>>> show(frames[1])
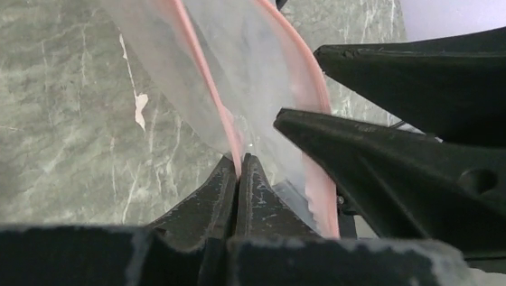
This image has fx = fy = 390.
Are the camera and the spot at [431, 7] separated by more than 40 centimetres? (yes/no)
Yes

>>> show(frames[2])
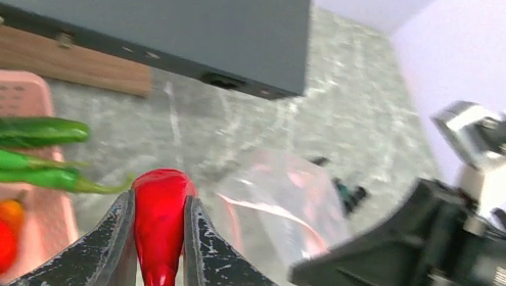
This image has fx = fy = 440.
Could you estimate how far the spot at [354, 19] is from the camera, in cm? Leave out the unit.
102.2

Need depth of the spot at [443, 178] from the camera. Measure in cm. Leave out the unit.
93.8

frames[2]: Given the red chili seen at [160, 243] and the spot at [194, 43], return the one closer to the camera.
red chili seen at [160, 243]

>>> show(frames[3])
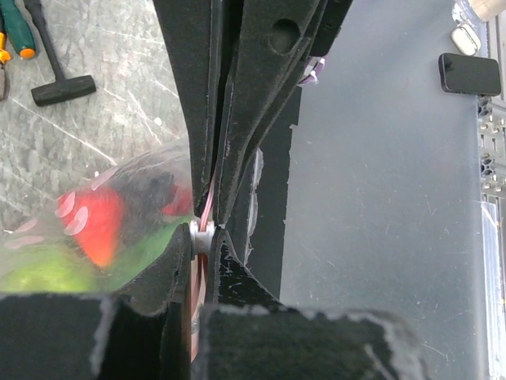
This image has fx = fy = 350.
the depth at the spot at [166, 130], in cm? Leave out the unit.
46.5

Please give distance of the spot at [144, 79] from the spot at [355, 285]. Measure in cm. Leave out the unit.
41.7

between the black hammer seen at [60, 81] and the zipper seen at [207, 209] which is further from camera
black hammer

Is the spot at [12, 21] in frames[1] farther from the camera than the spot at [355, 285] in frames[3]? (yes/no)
No

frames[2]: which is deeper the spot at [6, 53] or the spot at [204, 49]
spot at [6, 53]

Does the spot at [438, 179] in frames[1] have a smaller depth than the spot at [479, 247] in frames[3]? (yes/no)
Yes

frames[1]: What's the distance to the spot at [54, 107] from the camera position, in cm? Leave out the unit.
30.2

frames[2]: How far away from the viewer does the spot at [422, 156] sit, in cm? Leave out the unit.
92.7

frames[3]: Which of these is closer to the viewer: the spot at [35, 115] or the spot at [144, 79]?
spot at [35, 115]

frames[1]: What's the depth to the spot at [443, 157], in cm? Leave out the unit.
11.9

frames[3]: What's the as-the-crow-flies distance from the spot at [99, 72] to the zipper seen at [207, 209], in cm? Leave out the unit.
39.4

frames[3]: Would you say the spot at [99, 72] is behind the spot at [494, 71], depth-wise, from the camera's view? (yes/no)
No

